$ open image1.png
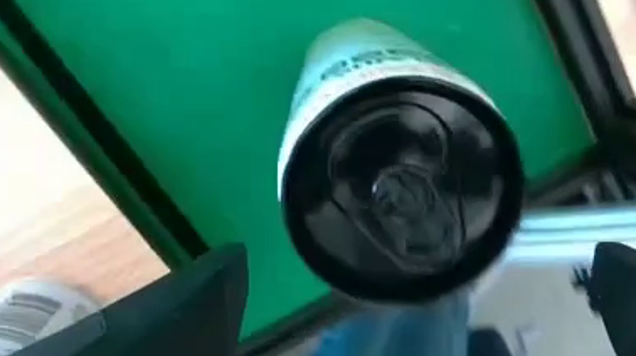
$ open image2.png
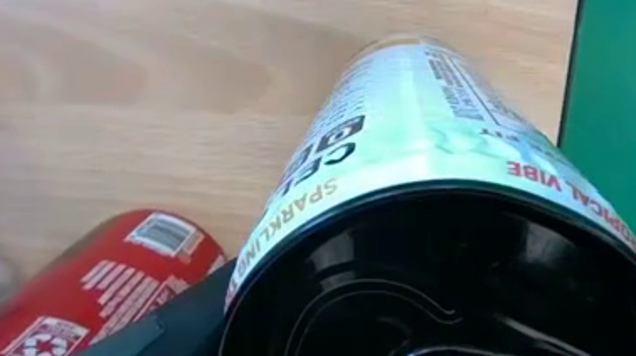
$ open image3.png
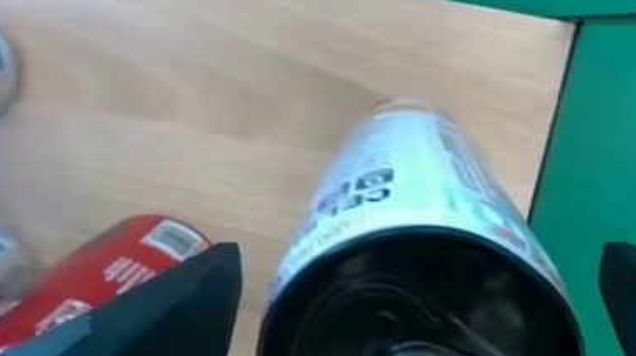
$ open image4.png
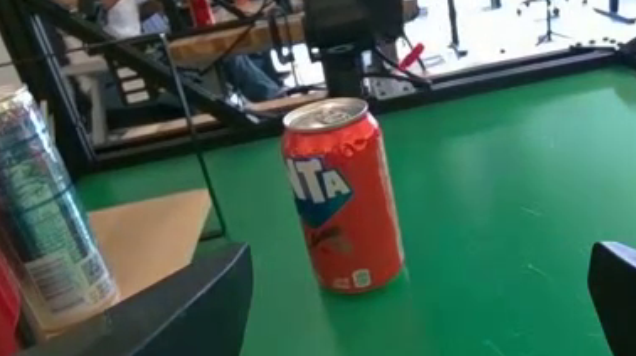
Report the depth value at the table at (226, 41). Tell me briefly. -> Roughly 60.3 in.
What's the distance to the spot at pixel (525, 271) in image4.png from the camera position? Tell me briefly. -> 13.5 in, roughly.
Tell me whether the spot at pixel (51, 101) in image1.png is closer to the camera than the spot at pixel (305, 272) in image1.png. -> Yes.
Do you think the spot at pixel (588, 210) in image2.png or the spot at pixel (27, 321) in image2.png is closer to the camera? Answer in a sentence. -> That's the spot at pixel (588, 210) in image2.png.
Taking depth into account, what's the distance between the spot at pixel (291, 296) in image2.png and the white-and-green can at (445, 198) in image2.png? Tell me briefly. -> roughly 0.8 in
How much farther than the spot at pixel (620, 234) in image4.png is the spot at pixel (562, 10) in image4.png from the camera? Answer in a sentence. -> The gap is 125.5 in.
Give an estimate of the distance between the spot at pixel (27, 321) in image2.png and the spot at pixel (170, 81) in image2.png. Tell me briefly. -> Around 3.7 in.
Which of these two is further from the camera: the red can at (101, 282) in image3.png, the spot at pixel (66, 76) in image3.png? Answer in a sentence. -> The spot at pixel (66, 76) in image3.png lies farther out.
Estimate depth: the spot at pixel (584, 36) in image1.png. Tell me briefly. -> Roughly 9.7 in.
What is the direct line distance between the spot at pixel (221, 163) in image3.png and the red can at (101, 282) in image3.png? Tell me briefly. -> 2.9 in or so.
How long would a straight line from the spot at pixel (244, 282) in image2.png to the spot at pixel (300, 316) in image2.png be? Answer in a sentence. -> It's about 0.3 in.
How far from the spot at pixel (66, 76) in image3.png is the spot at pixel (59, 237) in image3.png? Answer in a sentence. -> It's about 2.9 in.
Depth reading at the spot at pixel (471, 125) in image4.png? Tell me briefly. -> 23.5 in or so.
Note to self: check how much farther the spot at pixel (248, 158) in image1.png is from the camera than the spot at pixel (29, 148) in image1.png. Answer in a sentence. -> Depth difference is 1.8 in.
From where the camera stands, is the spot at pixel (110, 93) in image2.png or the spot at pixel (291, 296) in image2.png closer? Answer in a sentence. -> It's the spot at pixel (291, 296) in image2.png.
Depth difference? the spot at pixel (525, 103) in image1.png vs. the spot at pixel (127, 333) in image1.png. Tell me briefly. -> Roughly 7.6 in.
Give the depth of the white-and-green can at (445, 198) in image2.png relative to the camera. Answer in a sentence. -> It's about 2.3 in away.
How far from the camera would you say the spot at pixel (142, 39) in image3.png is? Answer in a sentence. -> The camera is 9.0 in from the spot at pixel (142, 39) in image3.png.
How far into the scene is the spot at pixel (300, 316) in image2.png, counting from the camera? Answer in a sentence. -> The spot at pixel (300, 316) in image2.png sits about 2.5 in away.
